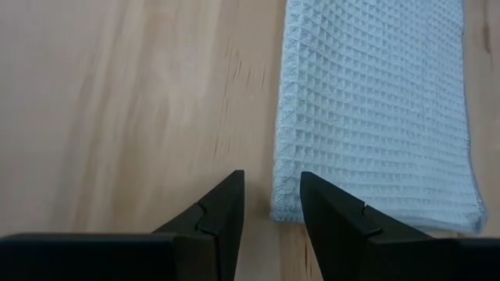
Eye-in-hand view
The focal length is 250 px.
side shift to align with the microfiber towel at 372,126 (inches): 2.6 to the right
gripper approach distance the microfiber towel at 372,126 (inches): 2.3
